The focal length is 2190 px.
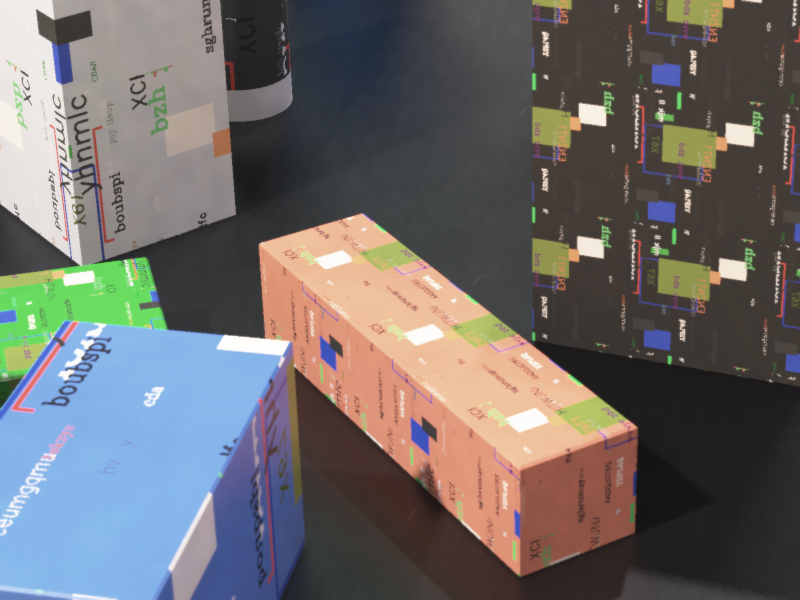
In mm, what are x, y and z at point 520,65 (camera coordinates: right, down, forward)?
(56, -108, 1011)

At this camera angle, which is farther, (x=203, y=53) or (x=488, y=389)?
(x=203, y=53)

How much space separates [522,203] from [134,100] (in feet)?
0.539

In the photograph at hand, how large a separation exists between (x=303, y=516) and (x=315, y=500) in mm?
27

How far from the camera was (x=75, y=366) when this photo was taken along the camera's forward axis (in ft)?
2.110

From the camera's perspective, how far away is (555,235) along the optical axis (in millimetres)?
769

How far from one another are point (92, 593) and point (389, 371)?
0.188m

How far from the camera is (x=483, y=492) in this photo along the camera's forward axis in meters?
0.677

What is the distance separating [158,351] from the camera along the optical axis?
64.9 cm

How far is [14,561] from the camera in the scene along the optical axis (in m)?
0.560

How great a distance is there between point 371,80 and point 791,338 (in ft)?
1.017

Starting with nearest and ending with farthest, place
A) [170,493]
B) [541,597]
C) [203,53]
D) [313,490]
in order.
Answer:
[170,493], [541,597], [313,490], [203,53]

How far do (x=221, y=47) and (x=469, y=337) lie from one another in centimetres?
19.5

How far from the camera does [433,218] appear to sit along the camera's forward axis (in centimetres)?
88.1

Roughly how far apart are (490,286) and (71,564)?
12.03 inches

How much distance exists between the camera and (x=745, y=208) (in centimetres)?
73.6

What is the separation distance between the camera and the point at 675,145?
2.410 feet

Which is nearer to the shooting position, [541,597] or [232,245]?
[541,597]

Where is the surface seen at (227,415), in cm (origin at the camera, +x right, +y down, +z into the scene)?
(-4.9, 3.3, 61.8)

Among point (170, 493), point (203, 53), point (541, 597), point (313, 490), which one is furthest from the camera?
point (203, 53)

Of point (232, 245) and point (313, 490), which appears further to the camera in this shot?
point (232, 245)

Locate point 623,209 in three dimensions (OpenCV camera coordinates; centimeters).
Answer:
(7.7, -3.1, 75.4)

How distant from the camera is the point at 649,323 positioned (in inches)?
30.38
